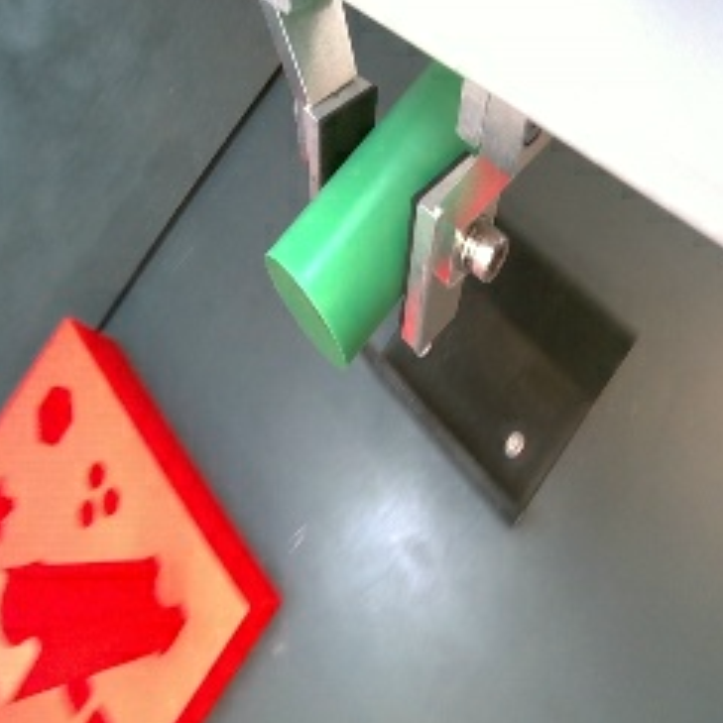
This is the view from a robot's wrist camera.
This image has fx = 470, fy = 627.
Along the viewing direction, how far away is the point at [560, 715], in inches? Tell me briefly.
Answer:
It's 10.3 inches away.
Range to the point at [272, 165], in inches? Tell me briefly.
Answer:
It's roughly 15.4 inches from the lens.
Checking: how far is the point at [52, 670] from my camera right now, in inches? Tell me briefly.
Answer:
Close to 7.9 inches.
Which is closest to the camera between the point at [664, 510] and the point at [78, 114]? Tell me briefly.
Answer:
The point at [664, 510] sits closer.
What's the distance from my viewpoint to the point at [700, 495], in inches? Tell me briefly.
Answer:
The point at [700, 495] sits about 10.4 inches away.
What's the distance to the point at [581, 209] from the camera position, in inches? Tell me briefly.
Answer:
The depth is 12.4 inches.
